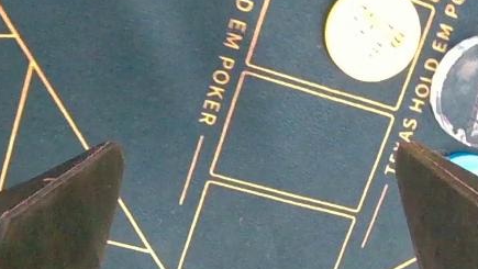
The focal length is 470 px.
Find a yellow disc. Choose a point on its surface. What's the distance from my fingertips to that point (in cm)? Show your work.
Where the fingertips would meet: at (261, 147), depth ≈ 14.9 cm
Yellow disc: at (374, 24), depth ≈ 24.9 cm
Ahead = object depth - fingertip depth = 24.9 - 14.9 = 10.0 cm
Right of the fingertips ≈ 5.8 cm
Down from the fingertips ≈ -5.2 cm
Distance = √(ahead² + right² + down²) = √(10.0² + 5.8² + (-5.2)²) = 12.7 cm
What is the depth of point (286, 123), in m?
0.26
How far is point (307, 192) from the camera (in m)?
0.27
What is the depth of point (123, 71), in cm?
24.0
